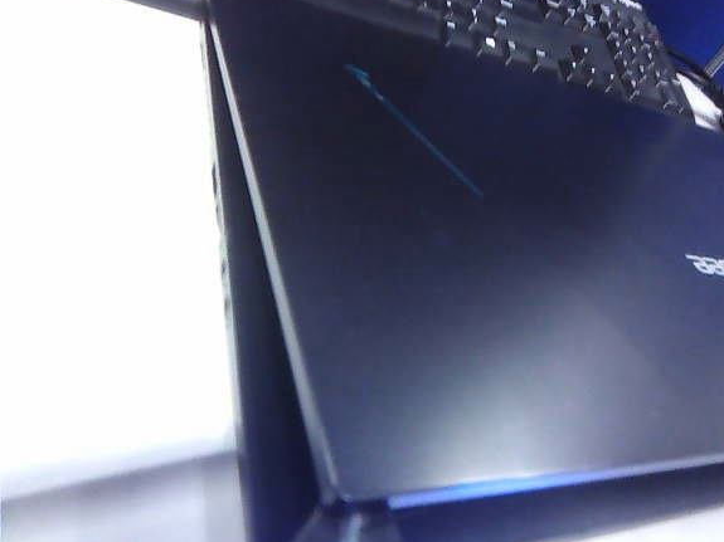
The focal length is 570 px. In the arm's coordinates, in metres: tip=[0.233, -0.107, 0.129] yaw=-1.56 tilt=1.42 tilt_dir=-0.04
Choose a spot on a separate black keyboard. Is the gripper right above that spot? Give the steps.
Separate black keyboard: pixel (505, 3)
Going straight down, the gripper lands at: (336, 508)
Offset right in the image: about 0.069 m
Offset up in the image: about 0.357 m
Image right, in the arm's axes = (cos(yaw), sin(yaw)) = (cos(-1.56), sin(-1.56)) = (0.011, -1.000)
Image up, in the arm's axes = (-sin(yaw), cos(yaw)) = (1.000, 0.011)
Move = offset right * image right + offset up * image up = 0.069 * (0.011, -1.000) + 0.357 * (1.000, 0.011) = (0.358, -0.065) m
New position = tip + move = (0.233, -0.107) + (0.358, -0.065) = (0.591, -0.172) m
Distance to move = sqrt(0.358^2 + (-0.065)^2) = 0.364 m
Lined up (within 0.02 m)? 0.364 >= 0.02, so no
